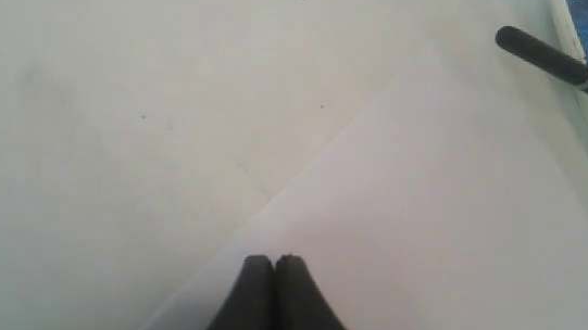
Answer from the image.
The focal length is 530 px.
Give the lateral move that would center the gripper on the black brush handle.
Around 9.8 centimetres right.
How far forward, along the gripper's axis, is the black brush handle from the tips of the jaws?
Around 11.7 centimetres to go.
